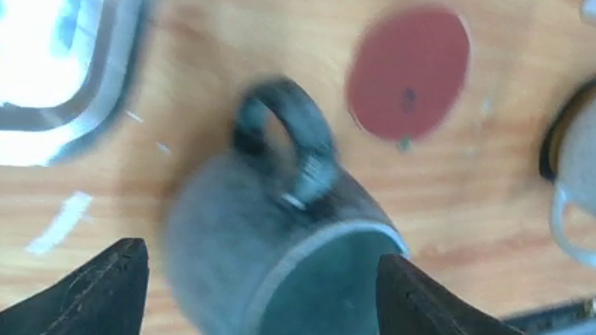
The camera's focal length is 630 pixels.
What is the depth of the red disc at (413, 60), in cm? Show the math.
True size ≈ 7.6 cm
Endpoints: (376, 135), (441, 6)
Apparent size = √((441 - 376)² + (135 - 6)²) = 144 px
Depth = focal length · true size / apparent size = 630 · 7.6 / 144 = 33.2 cm
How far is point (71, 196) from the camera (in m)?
0.27
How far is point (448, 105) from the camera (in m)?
0.37
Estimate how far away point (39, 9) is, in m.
0.23
